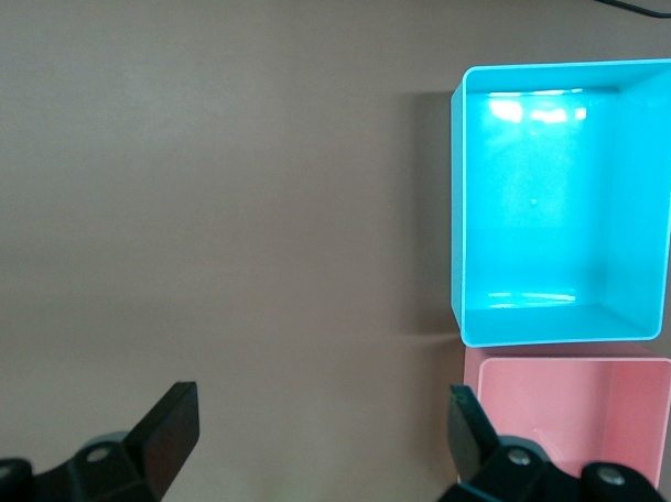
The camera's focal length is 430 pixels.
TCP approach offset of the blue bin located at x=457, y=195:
0.359 m
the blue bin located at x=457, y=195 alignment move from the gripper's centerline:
0.138 m to the right, 0.072 m up
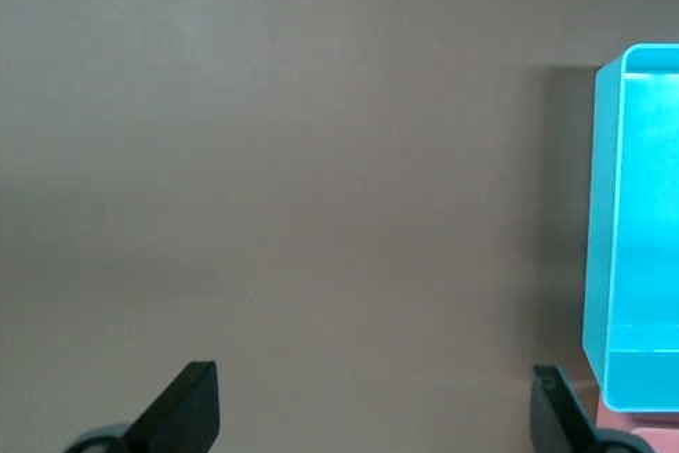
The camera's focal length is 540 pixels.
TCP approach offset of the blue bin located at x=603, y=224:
0.321 m
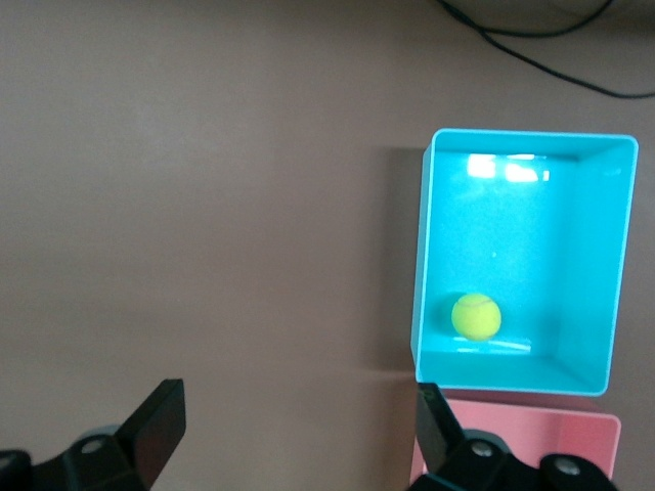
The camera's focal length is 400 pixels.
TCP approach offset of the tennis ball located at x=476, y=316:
0.360 m
